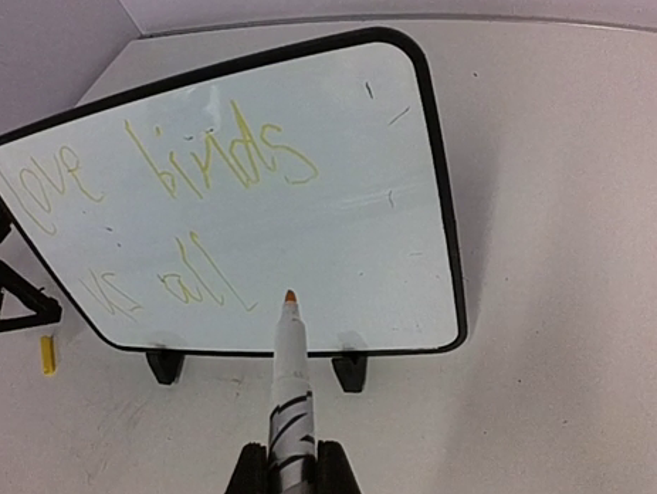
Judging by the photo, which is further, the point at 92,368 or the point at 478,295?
the point at 92,368

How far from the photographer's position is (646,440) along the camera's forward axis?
0.25 metres

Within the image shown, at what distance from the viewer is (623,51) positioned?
41.2 cm

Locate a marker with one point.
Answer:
[293,391]

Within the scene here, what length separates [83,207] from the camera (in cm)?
27.9

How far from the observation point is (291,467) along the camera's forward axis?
0.295ft

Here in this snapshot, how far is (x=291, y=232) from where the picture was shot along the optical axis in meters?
0.26

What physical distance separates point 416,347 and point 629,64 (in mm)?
355

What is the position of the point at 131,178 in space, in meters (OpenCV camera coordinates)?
(-0.110, -0.038, 0.255)

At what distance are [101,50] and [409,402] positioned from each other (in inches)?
31.19

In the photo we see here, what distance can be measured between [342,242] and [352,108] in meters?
0.08

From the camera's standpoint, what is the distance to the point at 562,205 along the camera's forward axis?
1.164 ft

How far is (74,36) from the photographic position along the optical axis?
2.338 feet

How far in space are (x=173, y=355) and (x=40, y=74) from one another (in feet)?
1.93

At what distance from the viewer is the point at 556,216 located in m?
0.35

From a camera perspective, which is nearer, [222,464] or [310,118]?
[310,118]

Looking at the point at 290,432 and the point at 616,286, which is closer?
the point at 290,432

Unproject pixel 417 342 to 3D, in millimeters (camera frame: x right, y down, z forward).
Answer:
(58, 62, 310)
